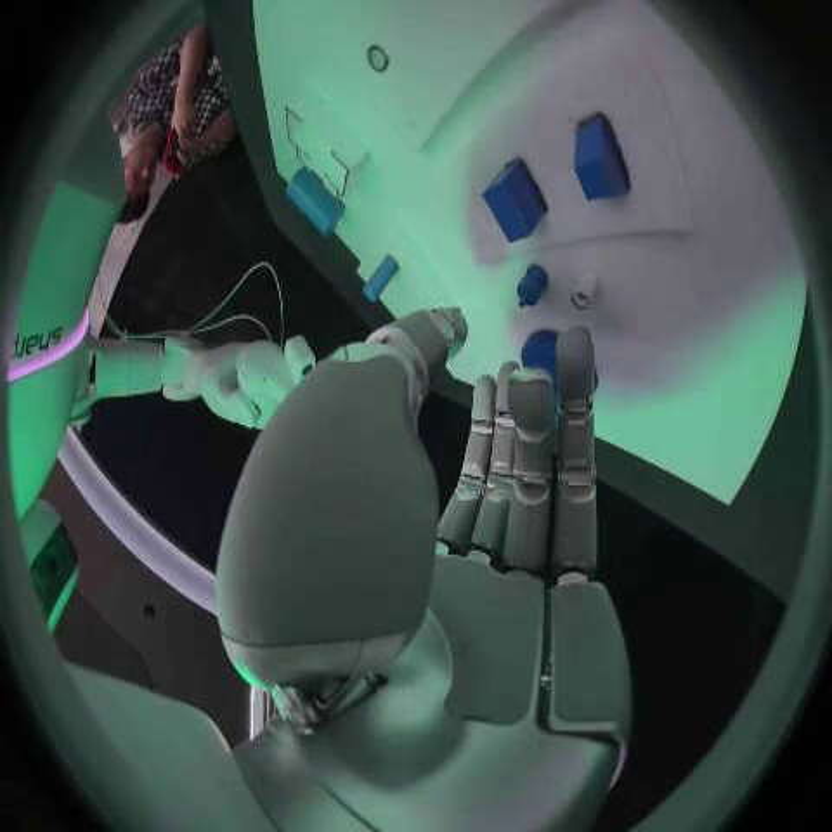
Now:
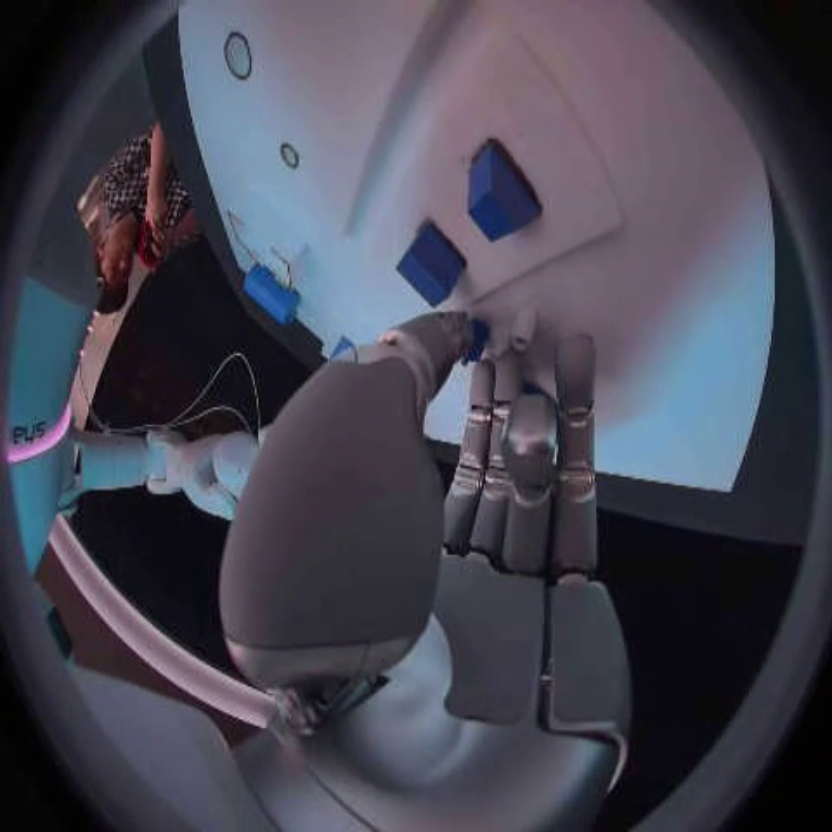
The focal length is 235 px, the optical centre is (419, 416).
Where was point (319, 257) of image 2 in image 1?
[383, 169]
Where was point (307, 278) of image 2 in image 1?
[360, 189]
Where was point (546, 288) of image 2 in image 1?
[614, 258]
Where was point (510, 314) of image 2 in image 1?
[574, 271]
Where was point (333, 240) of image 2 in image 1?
[404, 154]
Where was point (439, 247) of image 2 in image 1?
[527, 187]
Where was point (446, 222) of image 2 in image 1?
[537, 168]
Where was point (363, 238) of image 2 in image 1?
[440, 159]
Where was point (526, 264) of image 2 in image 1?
[603, 230]
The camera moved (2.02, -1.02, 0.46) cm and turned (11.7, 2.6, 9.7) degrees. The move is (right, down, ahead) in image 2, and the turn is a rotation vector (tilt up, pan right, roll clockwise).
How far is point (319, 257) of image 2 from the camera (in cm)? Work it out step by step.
In image 1: (383, 169)
Lens distortion: too large to triangulate
Depth by eye: about 14.8 cm
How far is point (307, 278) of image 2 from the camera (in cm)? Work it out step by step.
In image 1: (360, 189)
Lens distortion: too large to triangulate
Depth by eye: about 18.2 cm
